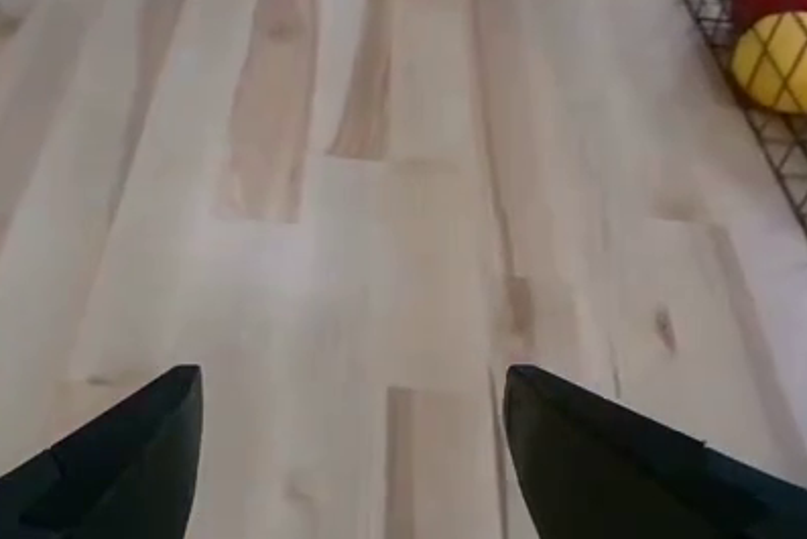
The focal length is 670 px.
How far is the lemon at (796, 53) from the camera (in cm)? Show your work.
True size ≈ 5.5 cm
Edges: (796, 13), (796, 112)
Size in pixels = 112 − 13 = 99 px
Depth = focal length × true size / size in pixels = 670 × 5.5 / 99 = 37.2 cm
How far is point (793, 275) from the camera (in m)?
0.33
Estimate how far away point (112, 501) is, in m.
0.07
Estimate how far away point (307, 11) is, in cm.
41.8
